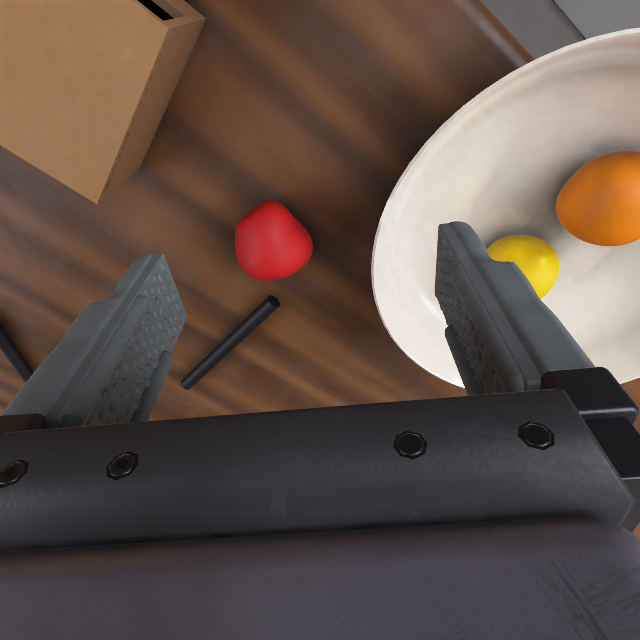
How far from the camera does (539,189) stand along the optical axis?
0.836 ft

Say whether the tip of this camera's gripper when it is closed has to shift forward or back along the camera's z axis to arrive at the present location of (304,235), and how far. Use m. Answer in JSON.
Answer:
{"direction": "forward", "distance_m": 0.119}

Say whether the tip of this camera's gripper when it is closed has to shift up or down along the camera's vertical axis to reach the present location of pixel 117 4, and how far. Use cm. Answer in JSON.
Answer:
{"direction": "up", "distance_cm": 11.5}

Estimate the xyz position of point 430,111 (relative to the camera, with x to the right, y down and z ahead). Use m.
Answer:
(0.063, -0.119, 0.239)

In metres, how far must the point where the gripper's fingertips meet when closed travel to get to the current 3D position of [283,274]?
0.119

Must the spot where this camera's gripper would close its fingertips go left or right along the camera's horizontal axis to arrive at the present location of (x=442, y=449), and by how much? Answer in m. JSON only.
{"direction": "right", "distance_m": 0.023}

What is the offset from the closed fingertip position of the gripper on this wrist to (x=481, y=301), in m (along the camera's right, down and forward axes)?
(0.046, 0.012, -0.049)

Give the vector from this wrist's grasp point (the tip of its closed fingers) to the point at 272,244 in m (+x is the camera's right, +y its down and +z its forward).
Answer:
(-0.023, -0.029, 0.104)

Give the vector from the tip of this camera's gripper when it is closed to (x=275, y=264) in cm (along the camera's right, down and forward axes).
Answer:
(-2.2, -1.8, 11.0)

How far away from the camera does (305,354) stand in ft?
1.217

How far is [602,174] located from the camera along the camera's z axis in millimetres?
215

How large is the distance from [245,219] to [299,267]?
0.148ft

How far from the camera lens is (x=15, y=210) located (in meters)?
0.305

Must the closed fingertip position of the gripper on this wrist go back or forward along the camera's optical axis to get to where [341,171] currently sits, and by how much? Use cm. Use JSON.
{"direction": "forward", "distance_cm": 11.3}

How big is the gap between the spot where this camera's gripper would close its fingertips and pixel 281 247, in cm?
11.2

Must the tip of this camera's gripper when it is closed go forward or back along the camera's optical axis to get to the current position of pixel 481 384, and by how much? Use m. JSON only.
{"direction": "back", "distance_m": 0.044}

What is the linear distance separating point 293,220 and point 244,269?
45 mm

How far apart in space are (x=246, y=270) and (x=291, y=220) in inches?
1.70

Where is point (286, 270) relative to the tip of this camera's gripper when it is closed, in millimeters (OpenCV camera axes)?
(-15, -14, 115)

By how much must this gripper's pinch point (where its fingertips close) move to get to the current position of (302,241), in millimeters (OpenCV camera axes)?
(-5, -33, 116)
